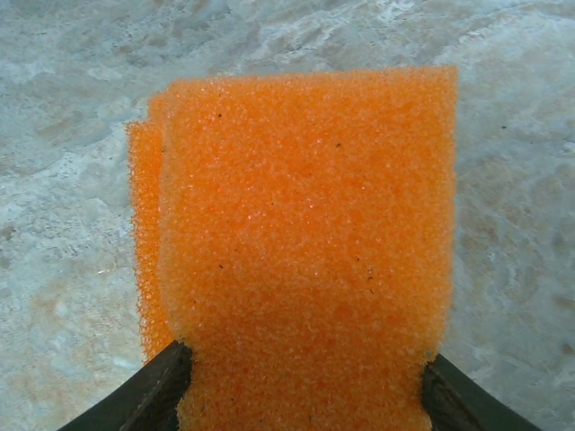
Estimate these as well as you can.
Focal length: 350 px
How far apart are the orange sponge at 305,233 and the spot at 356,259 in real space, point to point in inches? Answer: 0.5 inches
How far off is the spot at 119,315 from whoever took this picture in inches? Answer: 5.7 inches
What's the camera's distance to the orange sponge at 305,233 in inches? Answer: 3.0 inches
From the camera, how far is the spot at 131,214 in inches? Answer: 6.0 inches
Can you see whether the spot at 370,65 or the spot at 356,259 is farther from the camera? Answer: the spot at 370,65
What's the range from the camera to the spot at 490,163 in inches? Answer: 5.9 inches
